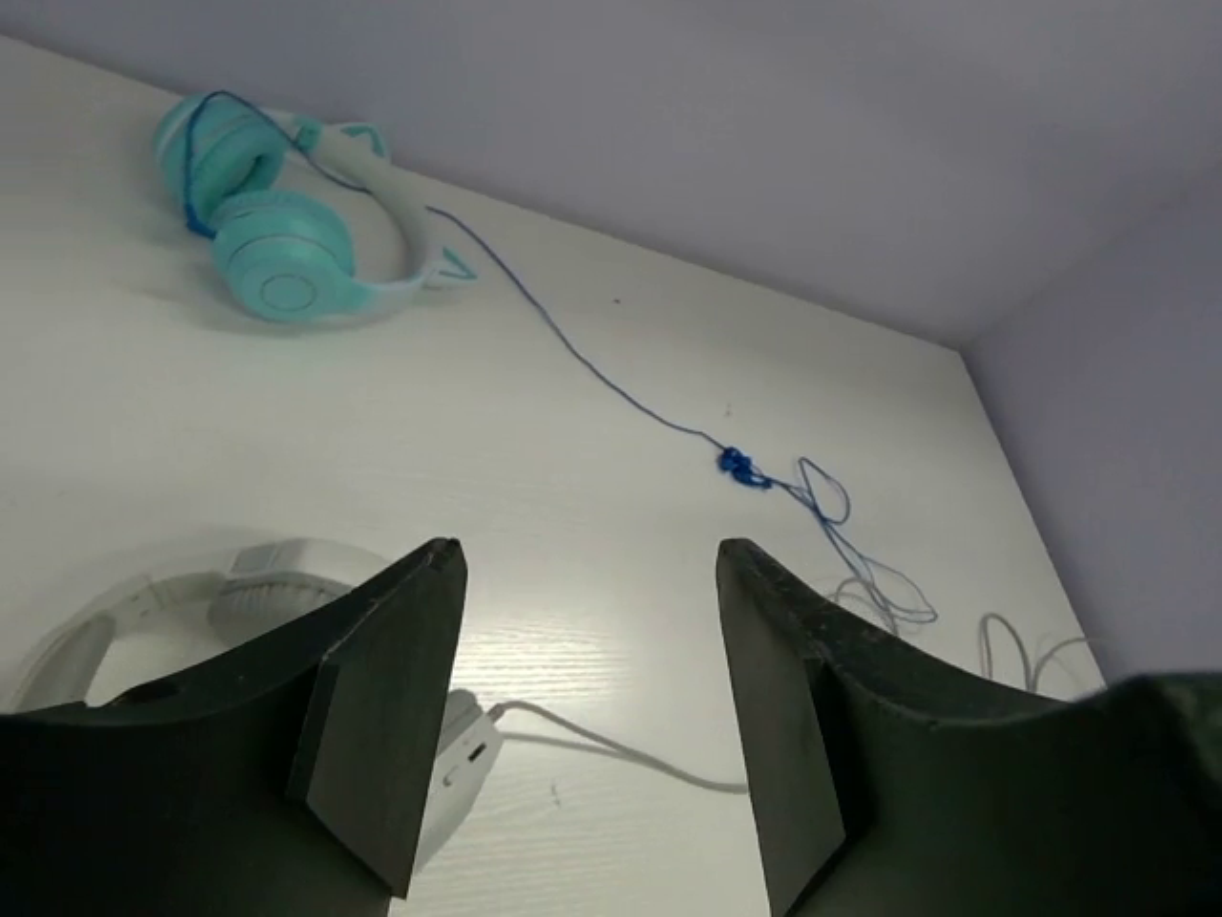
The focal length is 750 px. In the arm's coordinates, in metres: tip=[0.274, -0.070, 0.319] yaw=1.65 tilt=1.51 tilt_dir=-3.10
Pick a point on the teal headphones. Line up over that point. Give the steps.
Teal headphones: pixel (281, 247)
Going straight down, the gripper lands at: (305, 817)
Offset right in the picture: about -0.095 m
Offset up in the picture: about 0.299 m
Picture right, in the arm's axes = (cos(yaw), sin(yaw)) = (cos(1.65), sin(1.65)) = (-0.079, 0.997)
Picture up, in the arm's axes = (-sin(yaw), cos(yaw)) = (-0.997, -0.079)
Move = offset right * picture right + offset up * picture up = -0.095 * (-0.079, 0.997) + 0.299 * (-0.997, -0.079) = (-0.291, -0.118) m
New position = tip + move = (0.274, -0.070) + (-0.291, -0.118) = (-0.017, -0.188) m
Length of the move = sqrt((-0.291)^2 + (-0.118)^2) = 0.314 m
Lined up before the move (within 0.02 m)? 0.314 >= 0.02, so no
